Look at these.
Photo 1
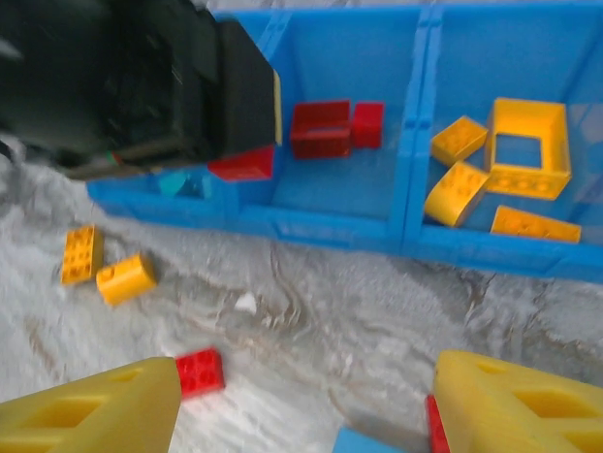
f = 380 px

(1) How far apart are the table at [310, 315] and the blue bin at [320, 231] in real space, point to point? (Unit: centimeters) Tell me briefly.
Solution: I'd say 7.5 centimetres.
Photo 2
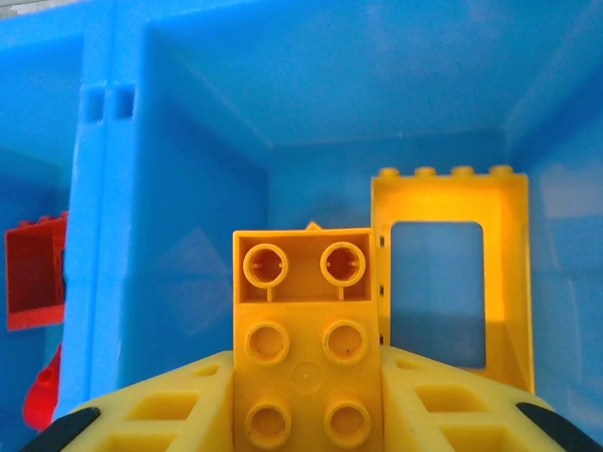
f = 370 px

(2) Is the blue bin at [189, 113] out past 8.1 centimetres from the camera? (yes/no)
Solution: Yes.
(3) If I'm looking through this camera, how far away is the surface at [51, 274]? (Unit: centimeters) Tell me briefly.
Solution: The surface at [51, 274] sits about 23.0 centimetres away.
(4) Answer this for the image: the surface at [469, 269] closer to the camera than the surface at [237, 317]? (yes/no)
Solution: No.
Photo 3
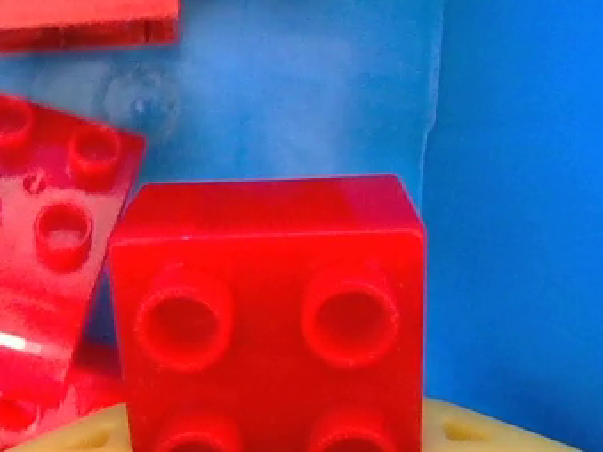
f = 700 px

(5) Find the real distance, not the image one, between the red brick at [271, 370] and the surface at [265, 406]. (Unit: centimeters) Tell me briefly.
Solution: Around 0.4 centimetres.
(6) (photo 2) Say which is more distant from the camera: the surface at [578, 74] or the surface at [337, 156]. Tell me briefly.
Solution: The surface at [337, 156].
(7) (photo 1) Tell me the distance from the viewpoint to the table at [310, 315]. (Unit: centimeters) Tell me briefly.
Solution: It's roughly 33.0 centimetres from the lens.
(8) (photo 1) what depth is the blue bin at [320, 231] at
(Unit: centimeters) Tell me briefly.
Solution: Roughly 31.9 centimetres from the viewpoint.
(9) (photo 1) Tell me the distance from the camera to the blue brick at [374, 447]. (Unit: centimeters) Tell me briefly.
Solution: The blue brick at [374, 447] sits about 24.0 centimetres away.
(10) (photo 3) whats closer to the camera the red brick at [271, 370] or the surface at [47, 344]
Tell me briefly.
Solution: The red brick at [271, 370] is in front.
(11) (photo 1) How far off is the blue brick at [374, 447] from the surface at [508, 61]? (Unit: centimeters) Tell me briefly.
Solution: Estimated: 37.4 centimetres.
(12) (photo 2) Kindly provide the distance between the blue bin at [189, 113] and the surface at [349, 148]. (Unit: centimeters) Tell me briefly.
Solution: approx 9.0 centimetres
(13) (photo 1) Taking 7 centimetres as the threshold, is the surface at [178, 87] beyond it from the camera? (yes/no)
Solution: Yes.
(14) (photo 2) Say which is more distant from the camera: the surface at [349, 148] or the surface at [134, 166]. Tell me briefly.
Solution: The surface at [349, 148] is the more distant one.
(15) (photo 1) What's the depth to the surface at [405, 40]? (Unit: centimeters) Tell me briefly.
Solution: That's 38.7 centimetres.
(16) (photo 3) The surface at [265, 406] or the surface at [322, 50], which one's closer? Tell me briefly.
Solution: Looks like the surface at [265, 406].
